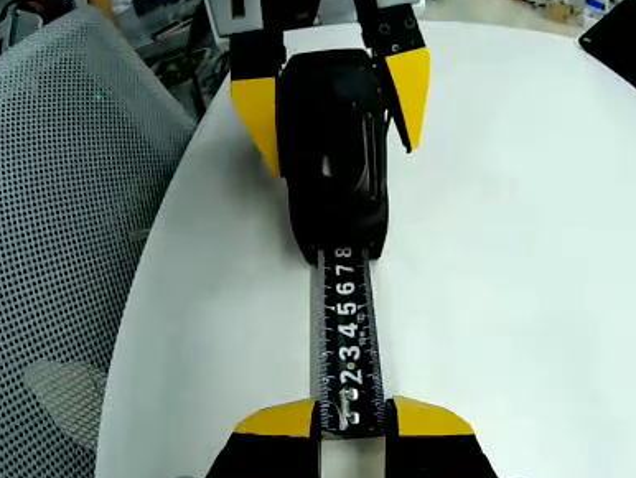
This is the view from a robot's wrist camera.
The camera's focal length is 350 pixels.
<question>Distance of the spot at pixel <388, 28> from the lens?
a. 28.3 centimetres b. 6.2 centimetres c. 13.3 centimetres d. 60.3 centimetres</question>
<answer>c</answer>
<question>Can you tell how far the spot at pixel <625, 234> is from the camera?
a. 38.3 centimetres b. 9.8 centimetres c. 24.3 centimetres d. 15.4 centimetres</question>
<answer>d</answer>
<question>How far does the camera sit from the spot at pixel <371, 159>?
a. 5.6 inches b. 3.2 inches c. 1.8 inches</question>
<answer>a</answer>
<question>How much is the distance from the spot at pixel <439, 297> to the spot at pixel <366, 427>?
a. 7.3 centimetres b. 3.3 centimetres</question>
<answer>a</answer>
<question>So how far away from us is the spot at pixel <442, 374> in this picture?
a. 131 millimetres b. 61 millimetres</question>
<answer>a</answer>
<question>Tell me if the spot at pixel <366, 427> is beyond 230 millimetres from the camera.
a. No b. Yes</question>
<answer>a</answer>
